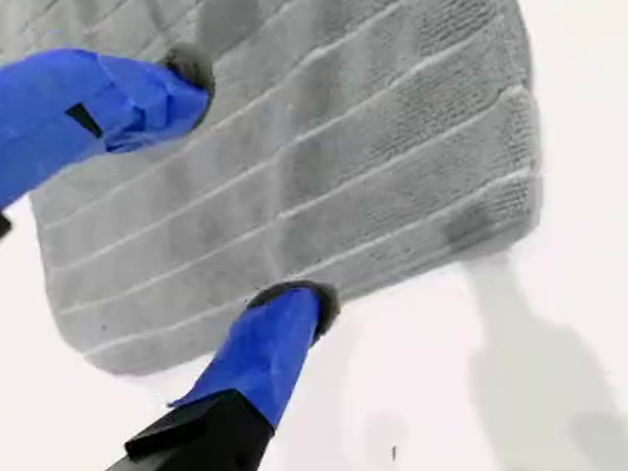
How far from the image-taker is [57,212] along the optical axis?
0.40 meters

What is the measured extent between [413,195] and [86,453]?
0.859 ft

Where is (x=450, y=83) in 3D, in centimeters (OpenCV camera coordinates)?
(4.8, -5.4, 24.0)

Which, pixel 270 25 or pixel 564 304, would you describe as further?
pixel 270 25

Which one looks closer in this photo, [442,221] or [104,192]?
[442,221]

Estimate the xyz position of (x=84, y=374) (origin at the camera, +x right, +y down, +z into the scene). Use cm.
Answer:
(-12.7, 7.7, 39.7)

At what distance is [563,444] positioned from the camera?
0.23 m

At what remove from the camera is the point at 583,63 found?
8.26 inches

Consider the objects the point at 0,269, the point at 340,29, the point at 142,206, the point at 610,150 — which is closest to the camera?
the point at 610,150

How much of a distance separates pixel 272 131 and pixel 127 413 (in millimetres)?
179

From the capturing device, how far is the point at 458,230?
24.4 centimetres

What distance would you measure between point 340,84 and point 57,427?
0.919 feet

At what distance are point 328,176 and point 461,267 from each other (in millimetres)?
68

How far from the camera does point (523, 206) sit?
0.23m

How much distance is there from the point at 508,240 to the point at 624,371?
0.06 m

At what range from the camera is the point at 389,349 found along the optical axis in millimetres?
267

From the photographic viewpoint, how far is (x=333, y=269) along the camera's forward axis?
0.920 feet

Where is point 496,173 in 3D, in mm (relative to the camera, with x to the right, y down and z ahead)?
(62, -21, 232)

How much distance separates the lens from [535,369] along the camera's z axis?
229 millimetres

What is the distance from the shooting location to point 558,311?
223 mm

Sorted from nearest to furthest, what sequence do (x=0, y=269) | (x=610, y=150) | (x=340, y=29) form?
(x=610, y=150) → (x=340, y=29) → (x=0, y=269)

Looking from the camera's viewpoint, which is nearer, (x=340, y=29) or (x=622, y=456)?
(x=622, y=456)

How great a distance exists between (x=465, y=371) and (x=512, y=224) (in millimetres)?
56
